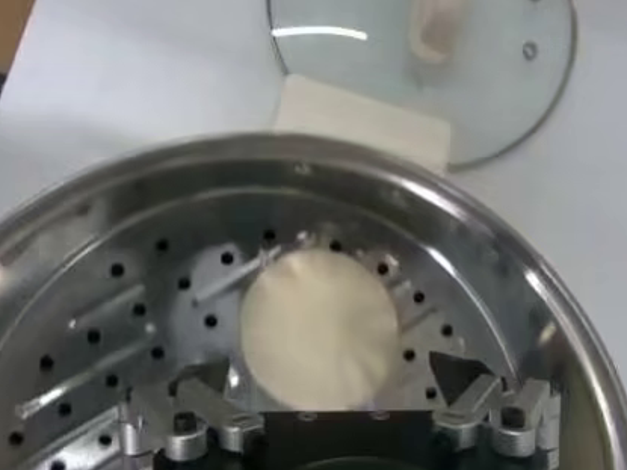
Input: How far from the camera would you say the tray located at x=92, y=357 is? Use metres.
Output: About 0.236 m.
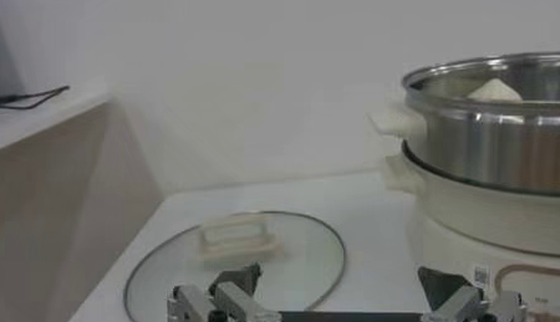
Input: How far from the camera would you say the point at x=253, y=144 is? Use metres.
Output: About 0.786 m.
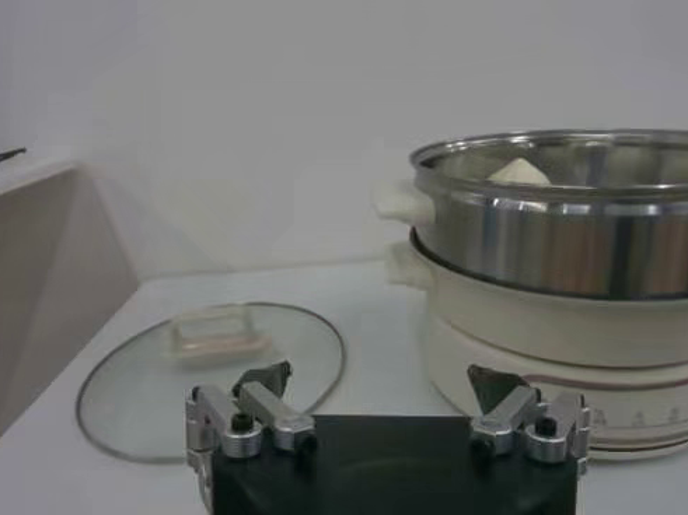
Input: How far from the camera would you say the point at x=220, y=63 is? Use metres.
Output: About 0.668 m.
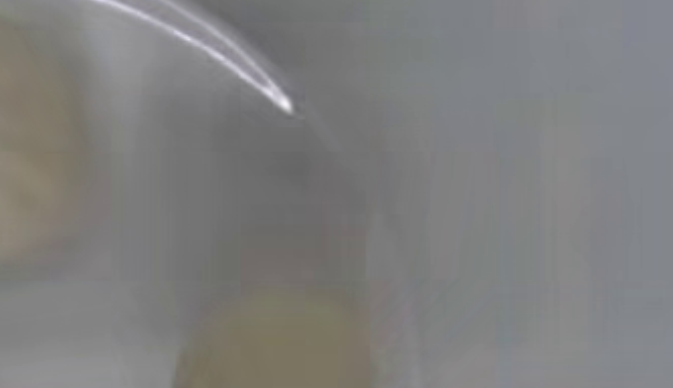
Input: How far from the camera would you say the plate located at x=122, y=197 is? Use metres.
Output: About 0.232 m.
